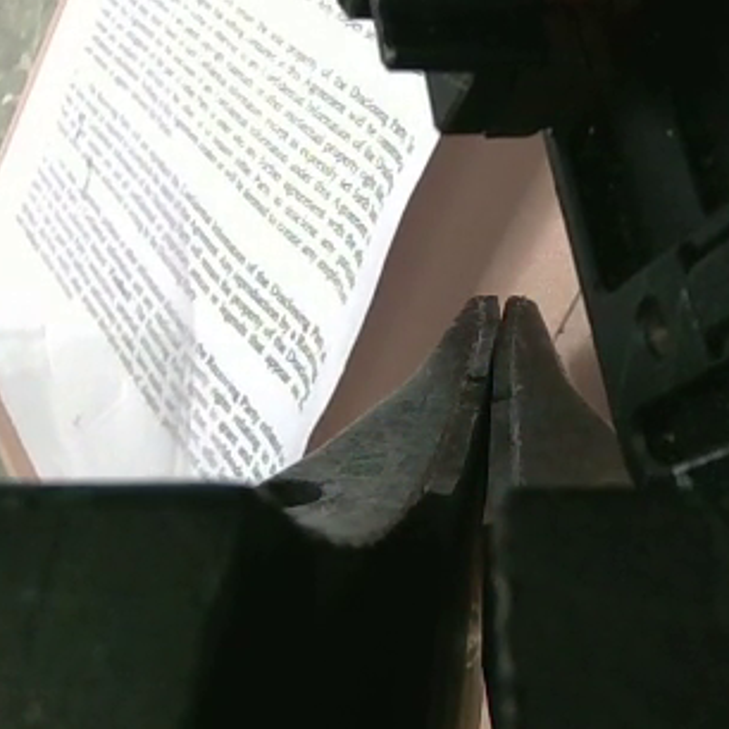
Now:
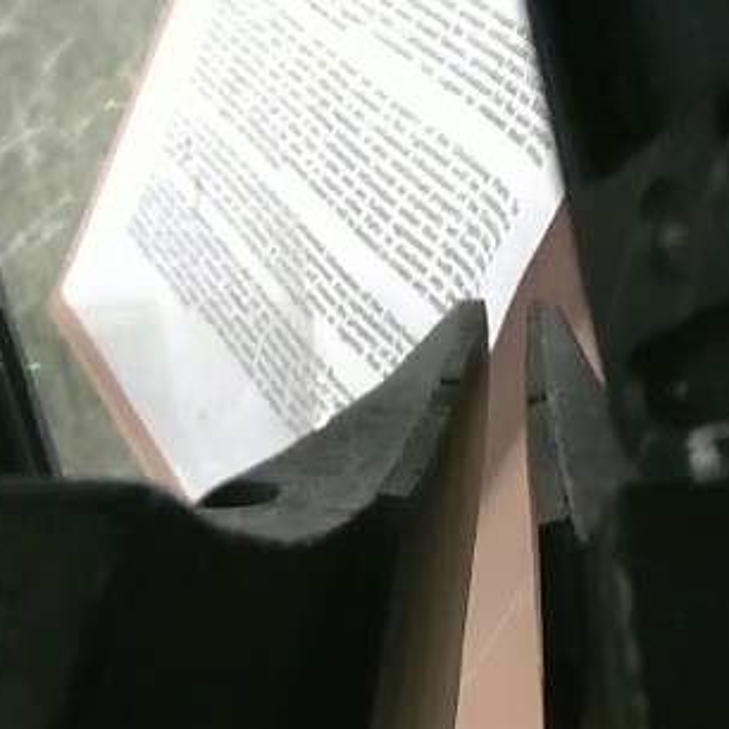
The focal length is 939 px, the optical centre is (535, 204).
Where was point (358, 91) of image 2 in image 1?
[253, 39]
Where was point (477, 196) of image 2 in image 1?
[373, 142]
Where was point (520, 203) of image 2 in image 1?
[415, 140]
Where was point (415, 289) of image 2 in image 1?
[305, 255]
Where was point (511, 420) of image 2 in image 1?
hidden
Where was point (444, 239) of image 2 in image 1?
[337, 195]
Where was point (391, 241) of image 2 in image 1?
[280, 203]
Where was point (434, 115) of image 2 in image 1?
[332, 56]
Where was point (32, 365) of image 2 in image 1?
out of view
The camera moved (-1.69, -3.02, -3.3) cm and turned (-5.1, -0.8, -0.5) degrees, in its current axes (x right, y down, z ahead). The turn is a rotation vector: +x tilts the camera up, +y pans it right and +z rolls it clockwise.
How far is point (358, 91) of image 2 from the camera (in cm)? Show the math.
Same point in image 1: (253, 39)
Lens distortion: small
With the camera's turn undone = (253, 39) rotated by (5.1, 0.8, 0.5) degrees = (264, -50)
Shift in y = -50 - 91 = -141 px
Pixels from centre = -50 - 204 = -254 px
Depth = (focal length * move down - pixels from centre * move ahead) / shift = (939 * (-3.02) - (-254) * (-3.3)) / (-141) = (-2835.78 - 838.2) / (-141) = -3673.98 / (-141) = 26.1 cm
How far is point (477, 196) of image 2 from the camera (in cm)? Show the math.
Same point in image 1: (373, 142)
Lens distortion: small
With the camera's turn undone = (373, 142) rotated by (5.1, 0.8, 0.5) degrees = (386, 56)
Shift in y = 56 - 196 = -140 px
Pixels from centre = 56 - 204 = -148 px
Depth = (focal length * move down - pixels from centre * move ahead) / shift = (939 * (-3.02) - (-148) * (-3.3)) / (-140) = (-2835.78 - 488.4) / (-140) = -3324.18 / (-140) = 23.7 cm
